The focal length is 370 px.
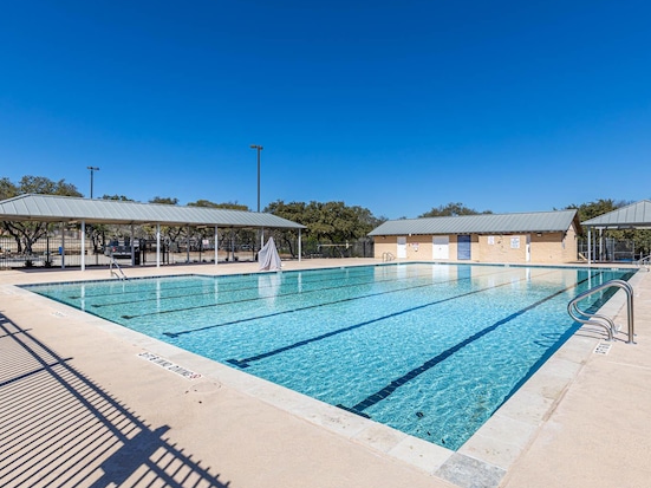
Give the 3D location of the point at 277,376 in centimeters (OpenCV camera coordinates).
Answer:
(-60, 166, 464)

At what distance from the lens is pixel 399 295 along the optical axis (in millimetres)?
11029

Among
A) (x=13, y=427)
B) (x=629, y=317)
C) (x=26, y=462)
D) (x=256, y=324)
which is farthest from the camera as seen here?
(x=256, y=324)

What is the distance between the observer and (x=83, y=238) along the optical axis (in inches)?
628

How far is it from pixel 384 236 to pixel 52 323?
25299 millimetres

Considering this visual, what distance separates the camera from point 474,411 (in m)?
3.67

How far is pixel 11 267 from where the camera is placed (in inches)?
707

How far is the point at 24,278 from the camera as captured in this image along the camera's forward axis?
13.6 meters

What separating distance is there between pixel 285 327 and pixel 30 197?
14.8 m

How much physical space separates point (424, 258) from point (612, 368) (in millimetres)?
23988

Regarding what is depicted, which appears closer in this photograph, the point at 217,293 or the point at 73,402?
the point at 73,402

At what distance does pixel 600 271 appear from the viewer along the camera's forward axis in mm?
17536

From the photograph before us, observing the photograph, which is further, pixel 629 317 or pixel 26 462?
pixel 629 317

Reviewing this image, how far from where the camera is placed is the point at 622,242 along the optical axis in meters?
24.2

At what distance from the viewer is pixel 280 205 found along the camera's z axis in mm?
32209

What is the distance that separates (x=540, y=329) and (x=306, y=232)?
2466cm

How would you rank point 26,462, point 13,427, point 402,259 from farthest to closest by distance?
point 402,259 > point 13,427 > point 26,462

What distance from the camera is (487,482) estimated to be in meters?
1.95

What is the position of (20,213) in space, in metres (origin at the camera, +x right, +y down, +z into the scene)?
(-11.29, -1.13, 13.94)

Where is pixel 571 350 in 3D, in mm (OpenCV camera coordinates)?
(2988, 1295, 4464)

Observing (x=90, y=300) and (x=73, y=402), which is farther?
(x=90, y=300)

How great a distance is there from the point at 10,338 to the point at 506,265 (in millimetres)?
21880

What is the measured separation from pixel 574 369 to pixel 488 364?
1357 millimetres
